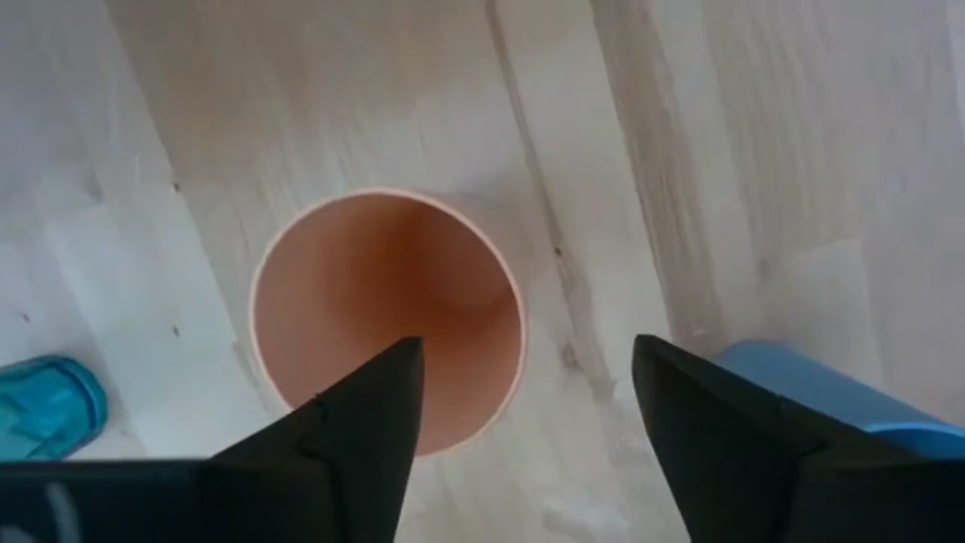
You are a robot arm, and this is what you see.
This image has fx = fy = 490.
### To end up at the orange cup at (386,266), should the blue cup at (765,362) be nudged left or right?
Left.

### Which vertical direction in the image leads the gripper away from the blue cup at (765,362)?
Up.

